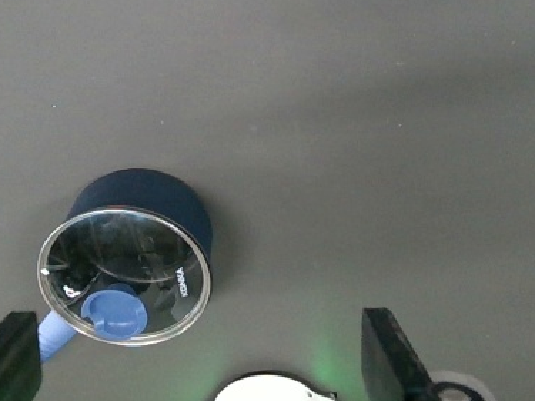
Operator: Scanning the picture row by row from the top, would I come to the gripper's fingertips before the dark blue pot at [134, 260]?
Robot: No
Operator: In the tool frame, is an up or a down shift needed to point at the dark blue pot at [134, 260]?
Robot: Down
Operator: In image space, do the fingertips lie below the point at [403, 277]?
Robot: Yes
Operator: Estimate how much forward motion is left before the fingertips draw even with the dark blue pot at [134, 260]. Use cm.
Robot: 35.6 centimetres
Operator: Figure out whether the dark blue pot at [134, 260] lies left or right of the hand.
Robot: Left
